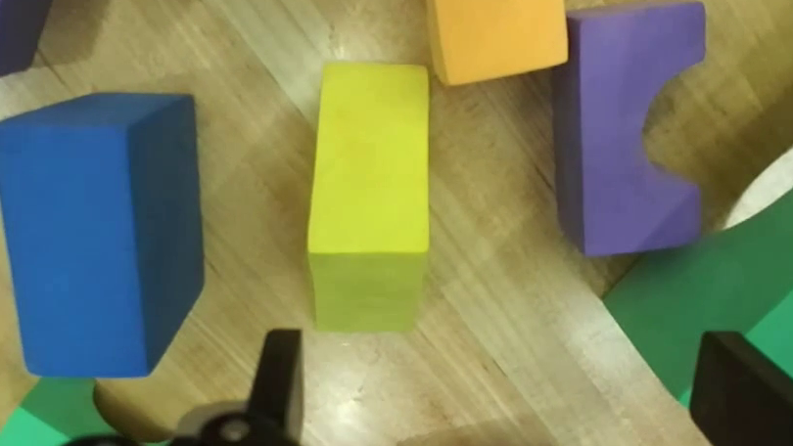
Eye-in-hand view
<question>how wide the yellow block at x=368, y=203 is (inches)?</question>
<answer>I'd say 1.4 in.</answer>
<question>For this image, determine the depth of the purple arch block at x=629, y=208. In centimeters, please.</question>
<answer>23.0 cm.</answer>
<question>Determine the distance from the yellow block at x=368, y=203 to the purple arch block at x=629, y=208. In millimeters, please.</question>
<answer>About 84 mm, straight-line.</answer>
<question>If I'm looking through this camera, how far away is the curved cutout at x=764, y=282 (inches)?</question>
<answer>I'd say 8.3 in.</answer>
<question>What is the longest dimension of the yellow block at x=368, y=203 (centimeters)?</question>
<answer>It measures roughly 9.9 cm.</answer>
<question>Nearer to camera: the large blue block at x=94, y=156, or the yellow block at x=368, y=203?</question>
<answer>I'd say the large blue block.</answer>
